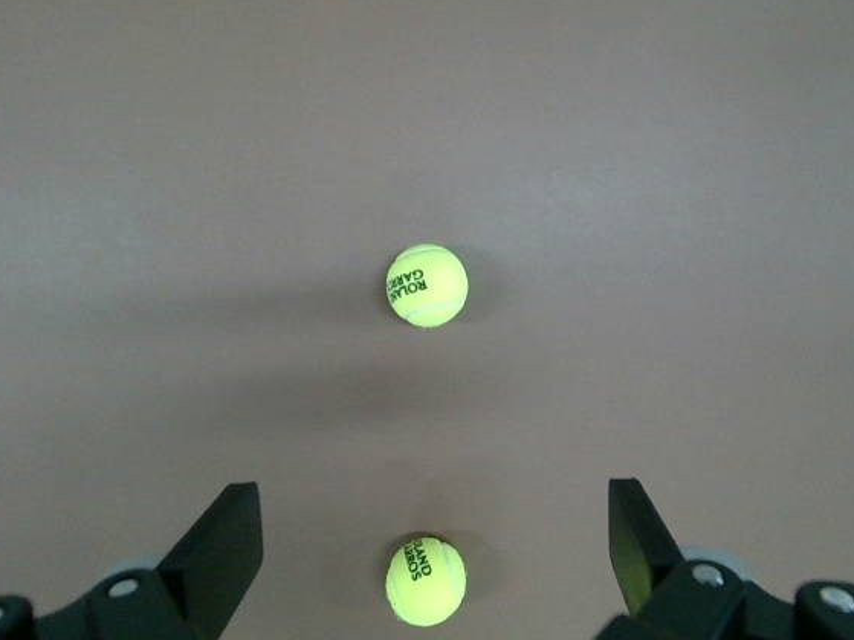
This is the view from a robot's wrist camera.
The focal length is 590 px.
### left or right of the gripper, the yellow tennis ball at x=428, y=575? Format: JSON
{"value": "left"}

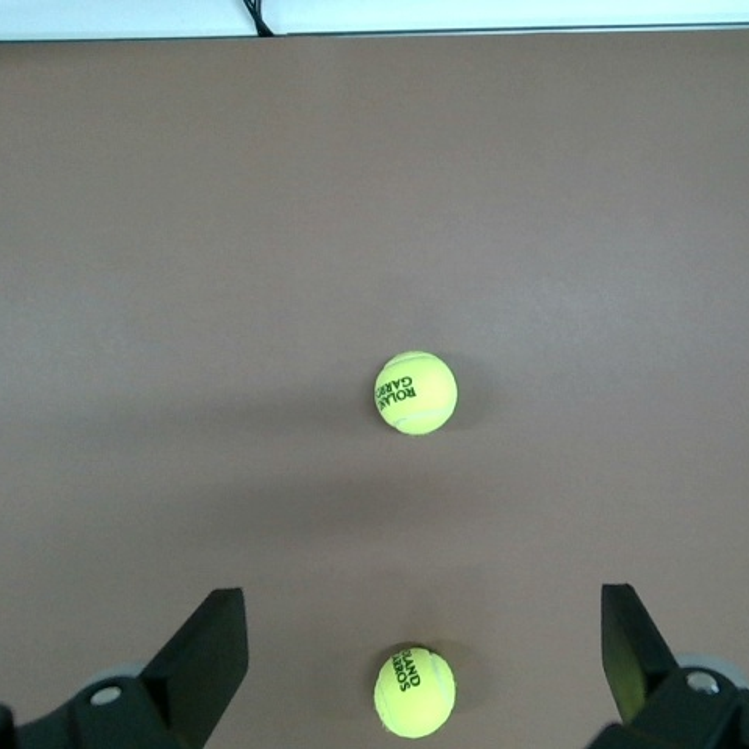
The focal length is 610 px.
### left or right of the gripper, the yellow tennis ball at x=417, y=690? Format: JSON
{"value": "left"}

